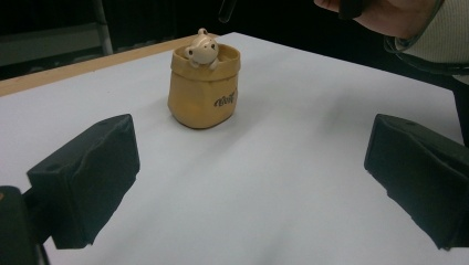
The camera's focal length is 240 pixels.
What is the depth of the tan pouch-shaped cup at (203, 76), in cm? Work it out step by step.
Real span: about 10.1 cm
Endpoints: (199, 128), (208, 33)
Apparent span = sqrt((208 - 199)^2 + (128 - 33)^2) = 95 px
Distance = focal length * real span / apparent span = 240 * 10.1 / 95 = 25.5 cm
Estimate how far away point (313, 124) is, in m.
0.316
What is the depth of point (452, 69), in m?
0.263
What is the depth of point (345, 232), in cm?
18.8
